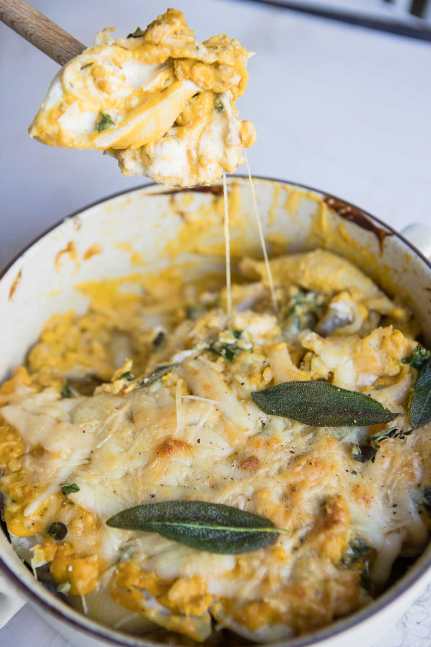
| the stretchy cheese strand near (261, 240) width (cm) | 0.2 |
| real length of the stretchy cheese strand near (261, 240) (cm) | 7.6 |
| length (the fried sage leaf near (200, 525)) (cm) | 6.0 |
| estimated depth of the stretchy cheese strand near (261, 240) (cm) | 38.8 |
